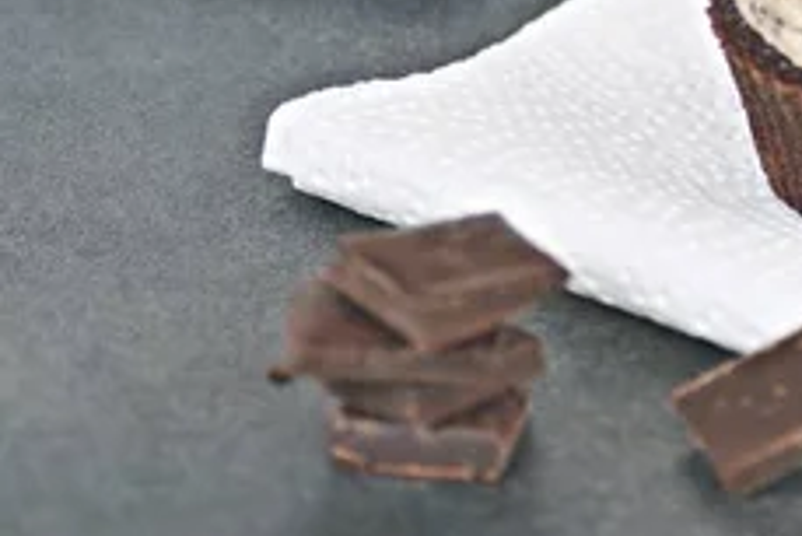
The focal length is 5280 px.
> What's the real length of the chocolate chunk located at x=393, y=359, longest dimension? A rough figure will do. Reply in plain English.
Somewhere around 0.04 meters.
